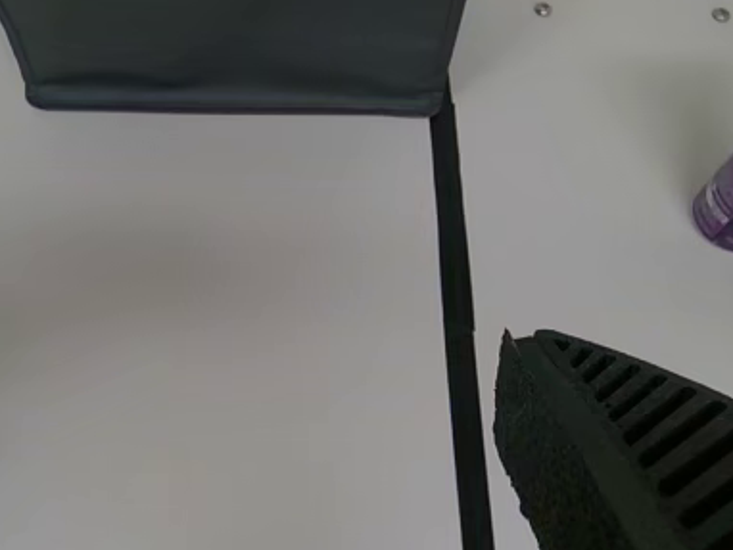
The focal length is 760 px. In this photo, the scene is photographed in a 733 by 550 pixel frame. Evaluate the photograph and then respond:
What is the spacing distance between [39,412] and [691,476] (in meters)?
0.413

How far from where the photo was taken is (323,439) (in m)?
0.435

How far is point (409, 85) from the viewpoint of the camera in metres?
0.529

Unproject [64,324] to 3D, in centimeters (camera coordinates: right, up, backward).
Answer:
(-18.7, -3.1, -45.0)

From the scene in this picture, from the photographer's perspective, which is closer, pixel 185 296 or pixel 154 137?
pixel 185 296

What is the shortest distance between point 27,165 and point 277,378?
0.757 feet

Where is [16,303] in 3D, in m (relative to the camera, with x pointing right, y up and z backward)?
(-0.219, -0.018, -0.453)

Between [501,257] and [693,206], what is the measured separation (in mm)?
141

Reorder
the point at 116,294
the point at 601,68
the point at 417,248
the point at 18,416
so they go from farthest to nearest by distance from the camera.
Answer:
the point at 601,68
the point at 417,248
the point at 116,294
the point at 18,416

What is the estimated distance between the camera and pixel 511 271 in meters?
0.500

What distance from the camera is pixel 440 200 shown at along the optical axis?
1.704 ft

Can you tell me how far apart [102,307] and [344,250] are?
158mm

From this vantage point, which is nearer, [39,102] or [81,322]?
[81,322]

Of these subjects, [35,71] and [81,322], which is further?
[35,71]

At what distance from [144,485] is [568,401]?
36.4cm

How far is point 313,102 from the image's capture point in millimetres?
531

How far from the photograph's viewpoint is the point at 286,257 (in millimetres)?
487

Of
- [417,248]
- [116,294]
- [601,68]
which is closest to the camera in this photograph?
[116,294]

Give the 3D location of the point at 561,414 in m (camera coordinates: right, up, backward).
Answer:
(0.024, -0.017, -0.094)

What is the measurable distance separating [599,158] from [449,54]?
13.2cm

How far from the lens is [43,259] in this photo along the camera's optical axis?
46.8 cm

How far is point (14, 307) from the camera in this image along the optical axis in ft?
1.483

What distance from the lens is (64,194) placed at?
49.2 cm
